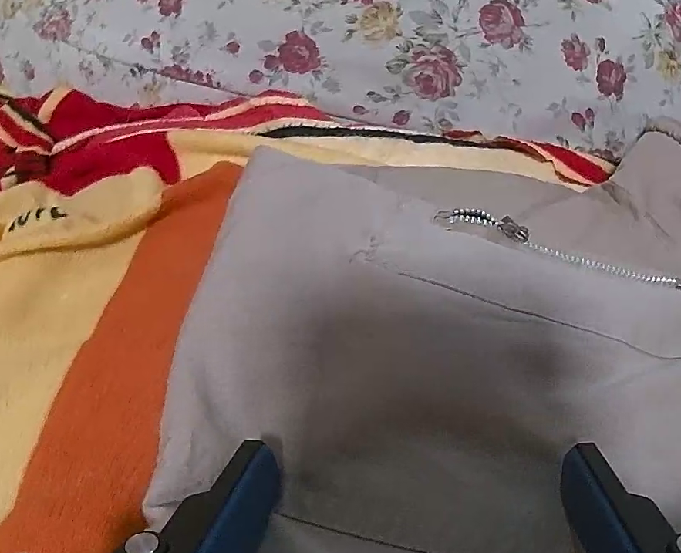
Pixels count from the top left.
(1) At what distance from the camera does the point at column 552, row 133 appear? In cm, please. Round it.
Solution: 24 centimetres
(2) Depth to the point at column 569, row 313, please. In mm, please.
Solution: 138 millimetres
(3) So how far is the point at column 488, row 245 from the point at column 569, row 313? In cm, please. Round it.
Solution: 4 centimetres
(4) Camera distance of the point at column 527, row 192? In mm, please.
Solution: 196 millimetres
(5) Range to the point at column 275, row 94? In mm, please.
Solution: 251 millimetres
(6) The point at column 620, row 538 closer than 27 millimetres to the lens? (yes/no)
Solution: no
